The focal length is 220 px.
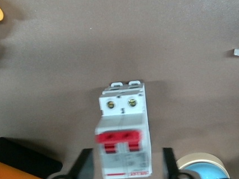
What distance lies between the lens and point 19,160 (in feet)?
0.760

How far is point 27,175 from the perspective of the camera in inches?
8.59

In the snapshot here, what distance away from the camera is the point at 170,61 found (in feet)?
0.668

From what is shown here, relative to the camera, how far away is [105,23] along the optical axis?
0.201m

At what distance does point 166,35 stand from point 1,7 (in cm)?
15.6

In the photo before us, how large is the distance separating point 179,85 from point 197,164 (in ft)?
0.272

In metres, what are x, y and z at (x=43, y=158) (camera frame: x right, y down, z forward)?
(-0.082, 0.075, 0.247)

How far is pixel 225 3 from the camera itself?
181 millimetres

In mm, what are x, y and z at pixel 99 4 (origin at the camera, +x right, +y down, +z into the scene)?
(-18, -77, 197)

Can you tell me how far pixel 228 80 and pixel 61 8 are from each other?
173 millimetres

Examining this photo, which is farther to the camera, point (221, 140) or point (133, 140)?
point (221, 140)

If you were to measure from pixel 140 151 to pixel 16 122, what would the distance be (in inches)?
5.93

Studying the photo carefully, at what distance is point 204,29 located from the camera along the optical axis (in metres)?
0.191

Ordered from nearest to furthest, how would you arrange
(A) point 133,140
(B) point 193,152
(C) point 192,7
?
1. (A) point 133,140
2. (C) point 192,7
3. (B) point 193,152

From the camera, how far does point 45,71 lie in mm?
223

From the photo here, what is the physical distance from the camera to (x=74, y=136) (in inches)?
9.49

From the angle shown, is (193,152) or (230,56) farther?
(193,152)
